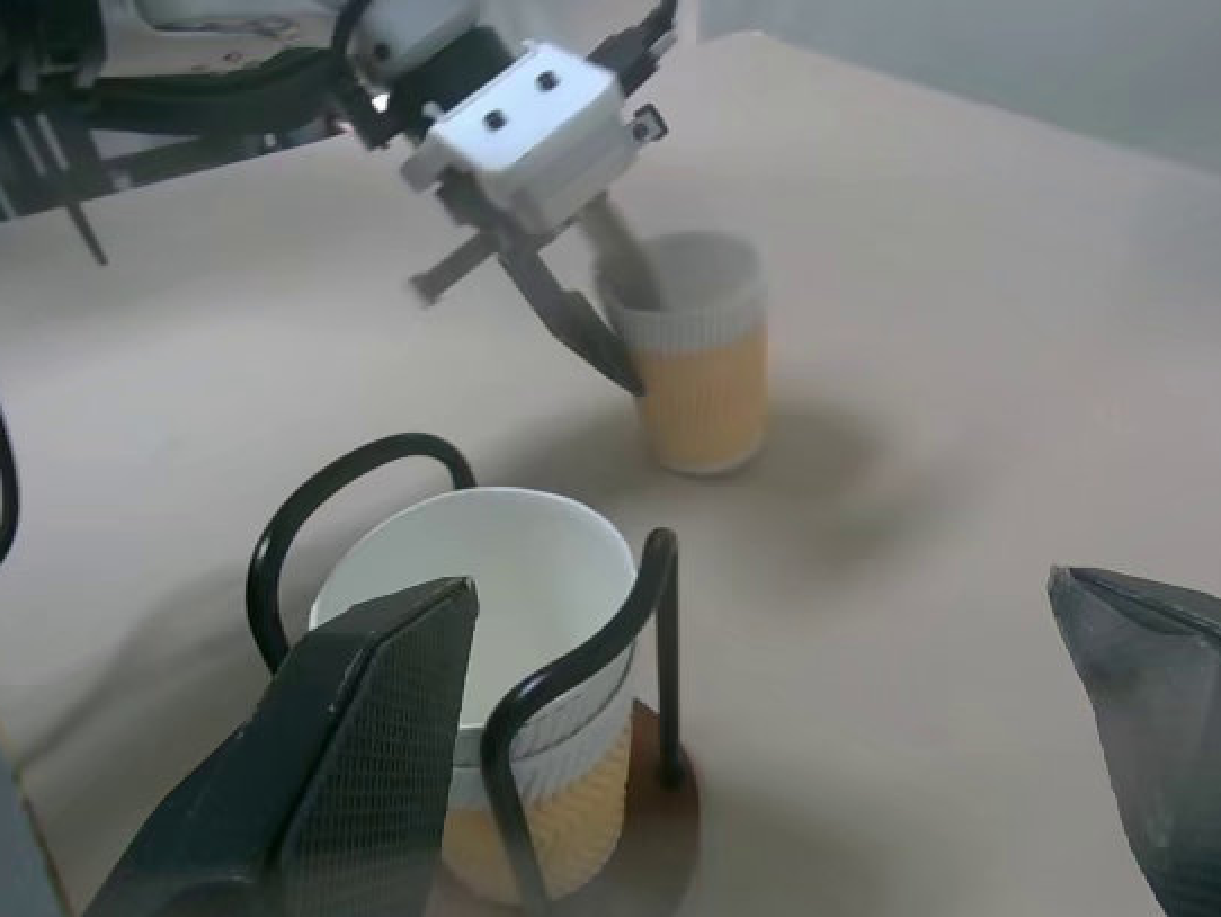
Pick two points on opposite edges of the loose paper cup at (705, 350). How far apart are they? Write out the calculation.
Physical span: about 5.5 cm
Edges: (637, 369), (768, 333)
Apparent span = sqrt((768 - 637)^2 + (369 - 333)^2) = 136 px
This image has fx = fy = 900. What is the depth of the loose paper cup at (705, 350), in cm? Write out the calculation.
Depth = focal length * physical span / apparent span = 900 * 5.5 / 136 = 36.4 cm
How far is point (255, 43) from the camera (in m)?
0.278
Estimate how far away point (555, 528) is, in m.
0.222
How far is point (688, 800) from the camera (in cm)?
28.2
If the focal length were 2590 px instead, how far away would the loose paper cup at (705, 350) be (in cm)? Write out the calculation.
Depth = focal length * physical span / apparent span = 2590 * 5.5 / 136 = 104.7 cm
